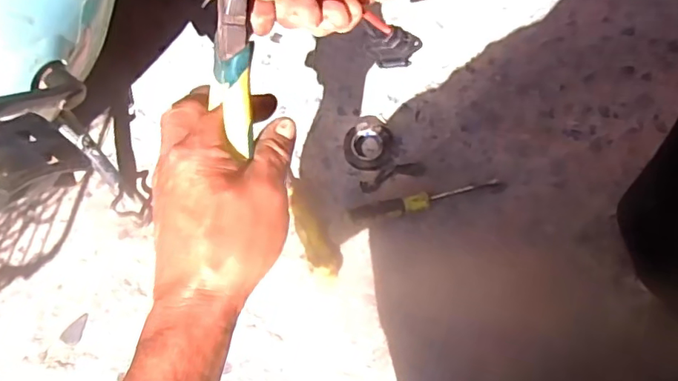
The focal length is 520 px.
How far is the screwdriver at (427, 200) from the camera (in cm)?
61.3
